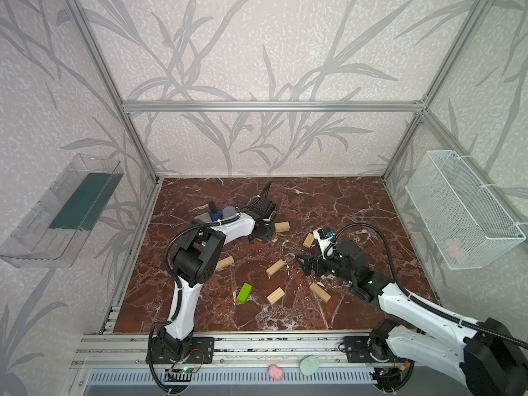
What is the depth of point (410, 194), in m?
0.91
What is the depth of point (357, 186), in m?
1.20
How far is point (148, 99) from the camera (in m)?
0.96
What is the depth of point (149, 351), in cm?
71.5
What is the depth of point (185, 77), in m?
0.90
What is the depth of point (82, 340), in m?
0.78
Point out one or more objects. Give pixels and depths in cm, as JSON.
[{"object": "white wire basket", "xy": [460, 229], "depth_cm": 80.3}, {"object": "pink object in basket", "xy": [452, 247], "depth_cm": 76.7}, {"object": "aluminium front rail", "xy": [111, 348], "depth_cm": 76.5}, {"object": "green putty blob", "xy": [309, 365], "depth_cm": 70.7}, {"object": "pink putty blob", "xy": [274, 372], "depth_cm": 69.6}, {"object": "green block", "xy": [245, 291], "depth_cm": 85.4}]
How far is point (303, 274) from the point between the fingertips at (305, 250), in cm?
12.9
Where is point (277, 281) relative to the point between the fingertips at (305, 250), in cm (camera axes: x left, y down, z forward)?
9.4, 12.6, 6.1
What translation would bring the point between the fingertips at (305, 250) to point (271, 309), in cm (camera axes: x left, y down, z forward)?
11.7, 20.1, 0.1
